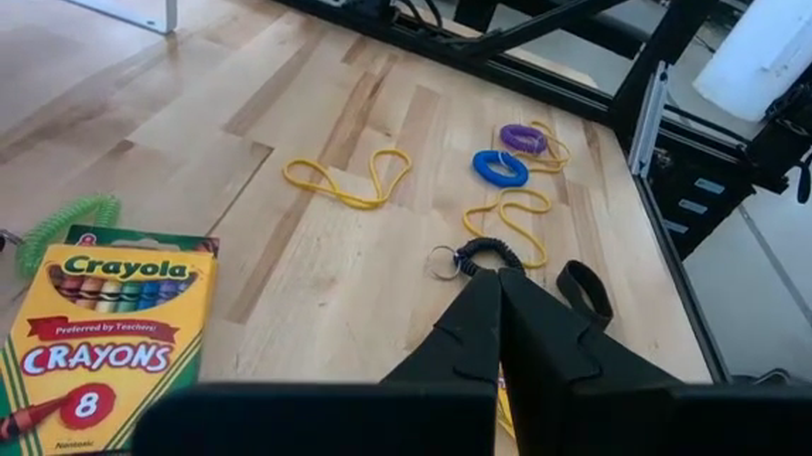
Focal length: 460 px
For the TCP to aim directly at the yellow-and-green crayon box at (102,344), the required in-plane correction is 17 centimeters left and 7 centimeters down.
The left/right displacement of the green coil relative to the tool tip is 22 centimeters left.
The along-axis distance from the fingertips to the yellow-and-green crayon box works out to 7 centimeters.
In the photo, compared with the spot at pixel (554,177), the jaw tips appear lower.
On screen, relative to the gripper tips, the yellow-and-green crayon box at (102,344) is lower.
